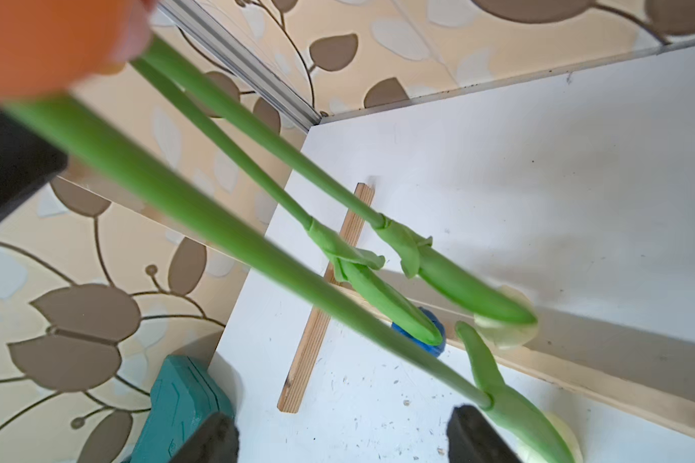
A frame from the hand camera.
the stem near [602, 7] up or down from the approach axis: Up.
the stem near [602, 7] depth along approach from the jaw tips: 24.8 cm.
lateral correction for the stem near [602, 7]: Right.
